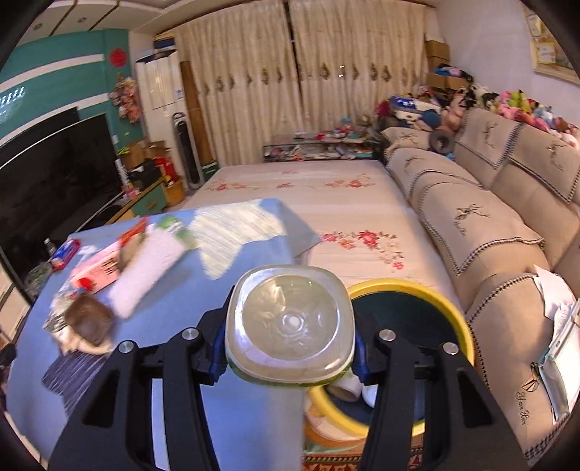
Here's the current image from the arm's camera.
Is it the case that the surface at (x=182, y=121) is closer to the camera than the surface at (x=421, y=192)? Write 1 for yes and 0 for no.
0
Is it the case that the surface at (x=459, y=307) is closer to the camera than the surface at (x=369, y=201)? Write 1 for yes and 0 for no.
1
Is it the case that the surface at (x=241, y=187) is closer to the camera than the surface at (x=448, y=180)? Write 1 for yes and 0 for no.
0
Find the depth of the surface at (x=467, y=238). Measure in cm. Leave out the unit.
68.5
How far is it from the surface at (x=421, y=192) over to the surface at (x=467, y=238), in cm? Leave out the unit.
52.6
